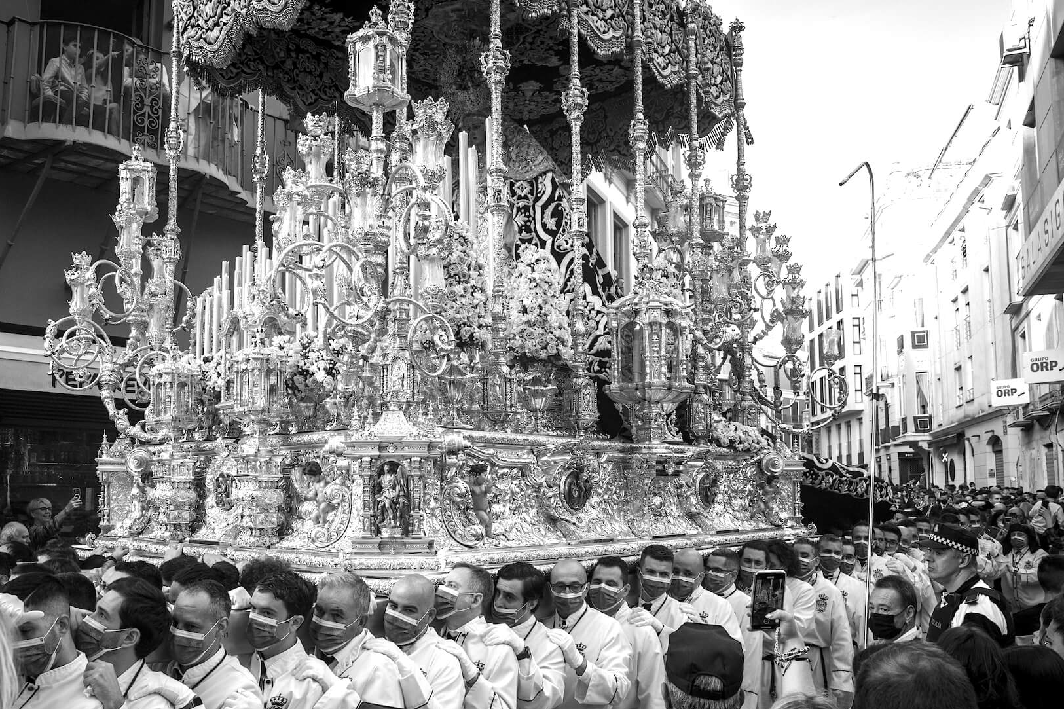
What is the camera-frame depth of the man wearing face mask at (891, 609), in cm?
446.1
